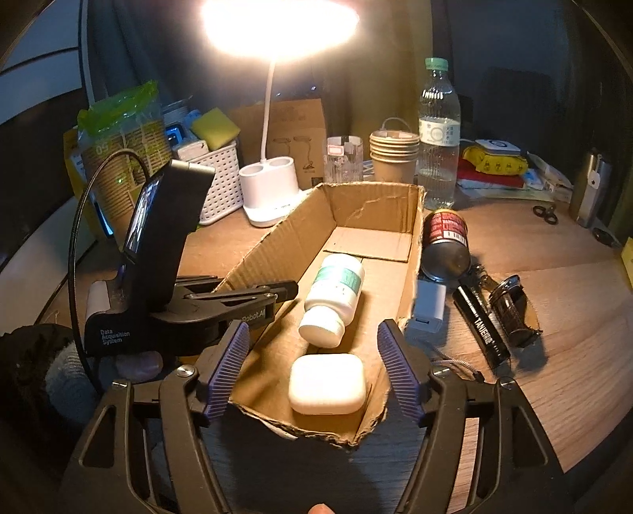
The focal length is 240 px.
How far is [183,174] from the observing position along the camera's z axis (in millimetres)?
109

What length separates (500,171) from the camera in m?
0.348

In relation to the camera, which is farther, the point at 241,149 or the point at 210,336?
the point at 241,149

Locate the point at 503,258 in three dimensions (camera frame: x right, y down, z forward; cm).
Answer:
(24.5, -0.1, 24.4)

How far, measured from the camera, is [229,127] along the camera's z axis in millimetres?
335

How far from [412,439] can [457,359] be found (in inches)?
3.08

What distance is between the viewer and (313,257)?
28.0 centimetres

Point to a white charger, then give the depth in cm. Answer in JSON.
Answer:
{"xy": [427, 308], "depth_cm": 18.8}

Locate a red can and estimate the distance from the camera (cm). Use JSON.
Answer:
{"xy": [445, 241], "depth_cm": 20.5}

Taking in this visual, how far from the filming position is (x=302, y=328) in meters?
0.180

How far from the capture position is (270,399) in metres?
0.161

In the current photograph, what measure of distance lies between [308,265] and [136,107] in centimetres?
34.1

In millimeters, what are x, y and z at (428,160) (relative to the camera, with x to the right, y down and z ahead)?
(166, -142, 302)

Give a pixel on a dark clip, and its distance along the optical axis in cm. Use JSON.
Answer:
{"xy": [510, 308], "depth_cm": 15.1}

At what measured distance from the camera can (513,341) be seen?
0.140 m

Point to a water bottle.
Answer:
[439,131]

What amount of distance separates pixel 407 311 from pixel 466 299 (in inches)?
4.35

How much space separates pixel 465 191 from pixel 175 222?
0.466 meters

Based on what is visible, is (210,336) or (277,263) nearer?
(210,336)

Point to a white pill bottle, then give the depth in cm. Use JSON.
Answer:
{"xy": [336, 293], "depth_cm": 18.8}

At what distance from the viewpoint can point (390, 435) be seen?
0.132 m

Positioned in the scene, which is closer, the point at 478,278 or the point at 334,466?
the point at 334,466

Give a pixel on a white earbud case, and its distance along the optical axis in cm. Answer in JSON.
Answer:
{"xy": [326, 384], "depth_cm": 14.5}
